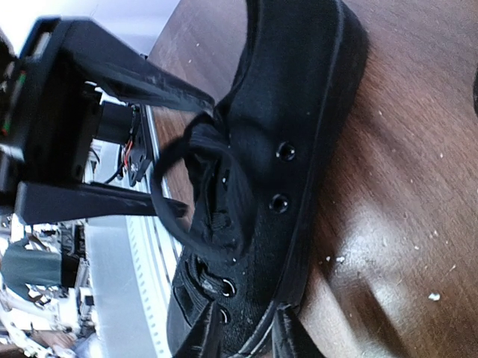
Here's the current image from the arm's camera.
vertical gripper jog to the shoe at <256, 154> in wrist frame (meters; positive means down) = -0.056
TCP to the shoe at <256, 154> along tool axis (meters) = 0.028
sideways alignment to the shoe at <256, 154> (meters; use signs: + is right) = 0.003
